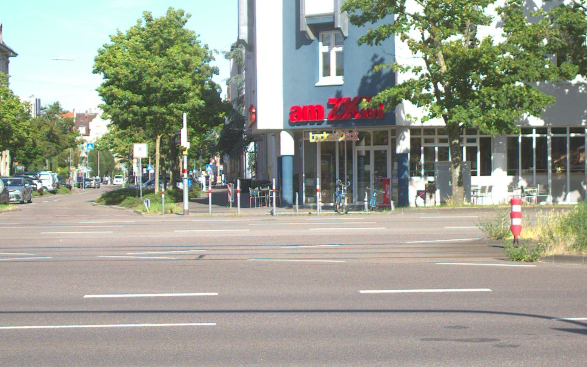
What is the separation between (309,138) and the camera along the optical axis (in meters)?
66.7

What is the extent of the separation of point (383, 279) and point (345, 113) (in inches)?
1442

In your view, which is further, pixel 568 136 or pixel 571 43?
pixel 568 136

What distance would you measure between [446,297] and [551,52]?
118 feet

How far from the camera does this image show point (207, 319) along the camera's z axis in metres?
13.8

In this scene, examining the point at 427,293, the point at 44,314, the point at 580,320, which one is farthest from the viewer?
the point at 427,293

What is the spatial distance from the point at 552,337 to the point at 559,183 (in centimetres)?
4369

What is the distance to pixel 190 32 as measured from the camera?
230 feet

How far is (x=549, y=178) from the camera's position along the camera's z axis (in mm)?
55533

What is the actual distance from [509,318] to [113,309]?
404 cm

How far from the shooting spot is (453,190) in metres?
46.1

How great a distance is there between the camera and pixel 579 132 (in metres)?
55.5

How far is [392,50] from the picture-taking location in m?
53.0

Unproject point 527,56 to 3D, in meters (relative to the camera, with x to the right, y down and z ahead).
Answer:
(7.10, -3.82, 44.23)

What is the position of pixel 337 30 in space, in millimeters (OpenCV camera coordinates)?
(1649, -5730, 55028)

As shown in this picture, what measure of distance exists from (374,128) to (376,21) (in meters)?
10.9

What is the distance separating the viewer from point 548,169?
5553 centimetres

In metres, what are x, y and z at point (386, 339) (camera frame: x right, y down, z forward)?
(0.78, 1.29, 12.15)

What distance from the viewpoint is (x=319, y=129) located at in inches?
2274

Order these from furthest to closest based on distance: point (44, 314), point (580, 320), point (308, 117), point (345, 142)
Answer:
point (345, 142)
point (308, 117)
point (44, 314)
point (580, 320)

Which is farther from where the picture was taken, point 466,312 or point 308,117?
point 308,117

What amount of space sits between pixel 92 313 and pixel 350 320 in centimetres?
265

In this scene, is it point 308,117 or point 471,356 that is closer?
point 471,356
